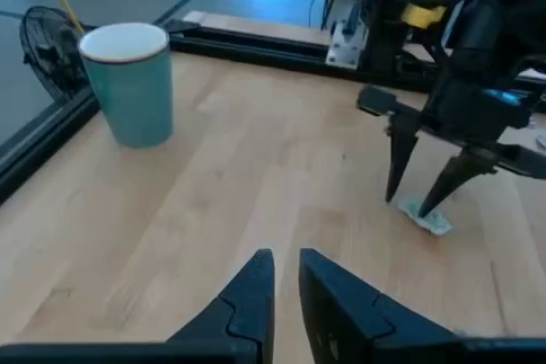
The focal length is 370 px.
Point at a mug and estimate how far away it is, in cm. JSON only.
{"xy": [123, 47], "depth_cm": 36.9}
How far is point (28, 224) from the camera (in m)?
0.35
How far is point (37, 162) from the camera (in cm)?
40.6
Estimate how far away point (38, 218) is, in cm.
36.0
